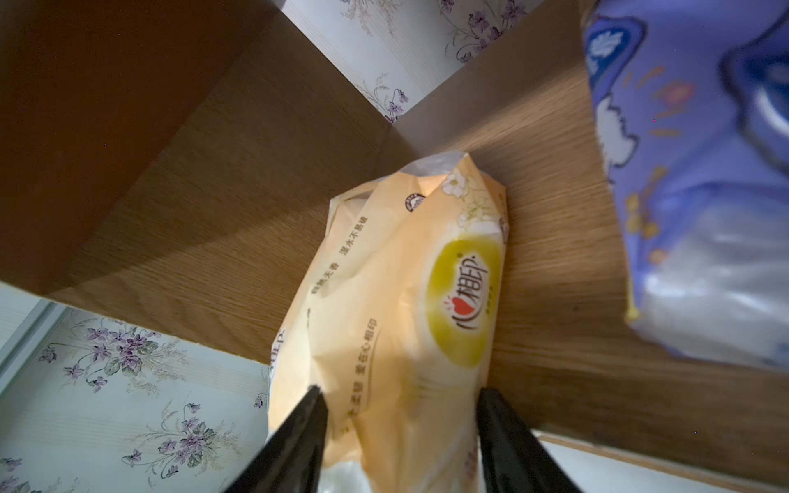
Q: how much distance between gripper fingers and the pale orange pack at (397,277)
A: 4 centimeters, roughly.
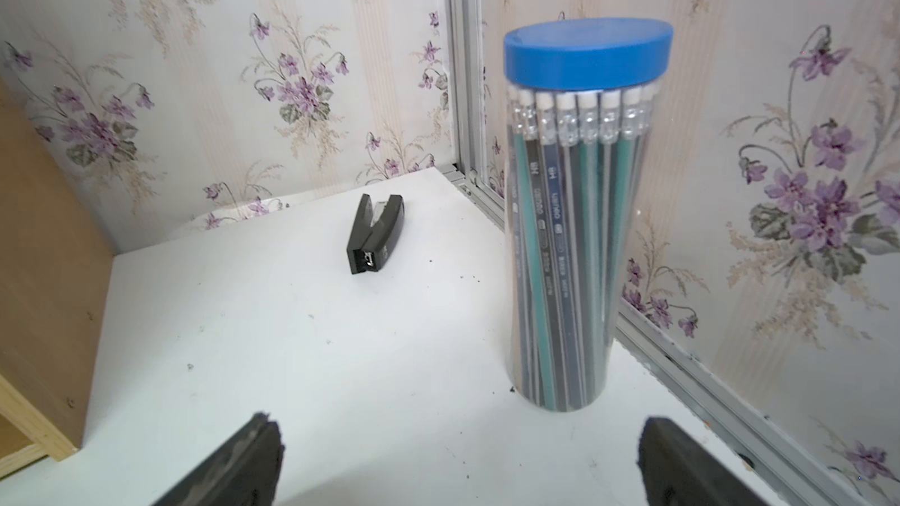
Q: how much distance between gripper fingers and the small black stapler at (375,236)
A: 29 centimeters, roughly.
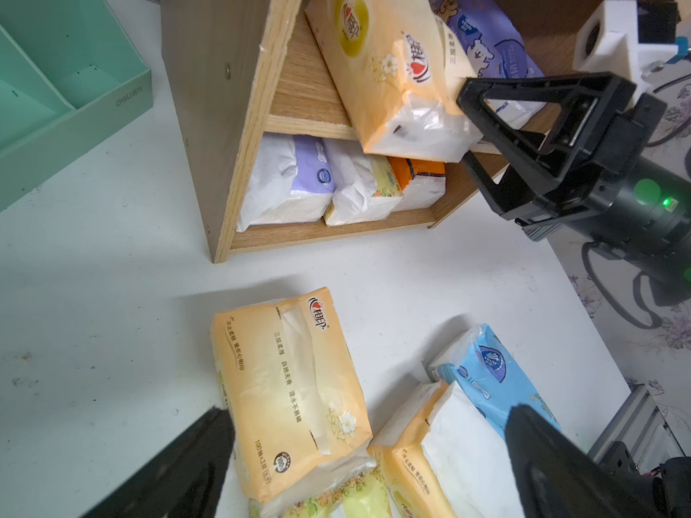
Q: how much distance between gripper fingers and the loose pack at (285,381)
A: 15 centimeters, roughly.
